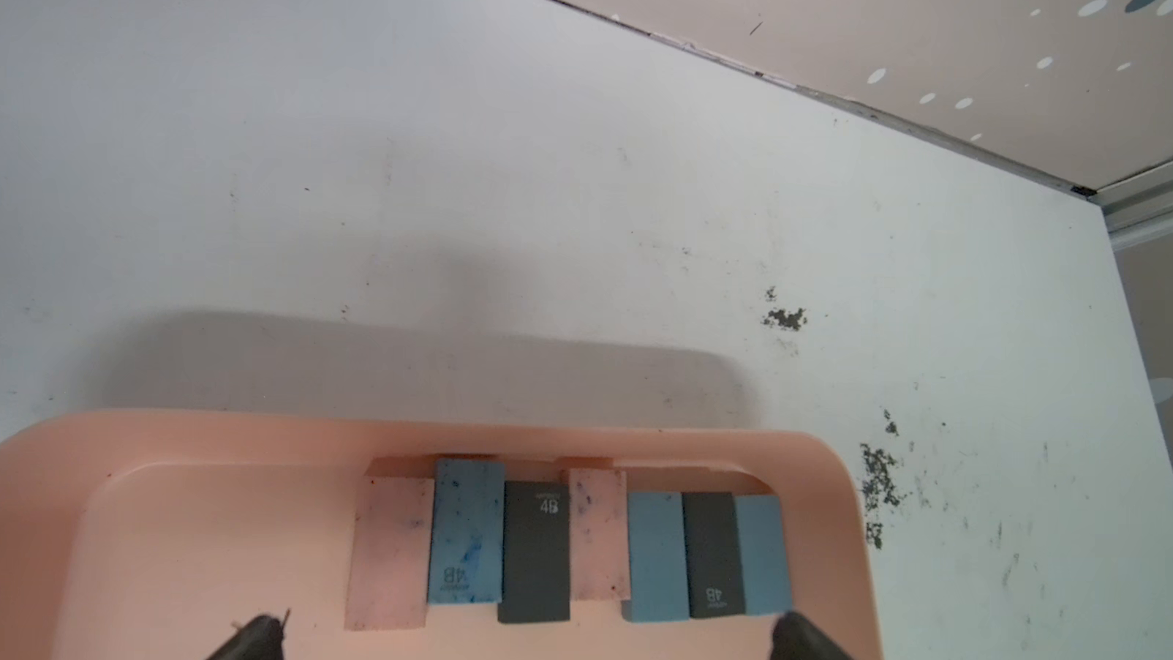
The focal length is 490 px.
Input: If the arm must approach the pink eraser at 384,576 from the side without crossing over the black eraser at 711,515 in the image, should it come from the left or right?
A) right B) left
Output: B
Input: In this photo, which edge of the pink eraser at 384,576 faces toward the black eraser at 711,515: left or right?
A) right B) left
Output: A
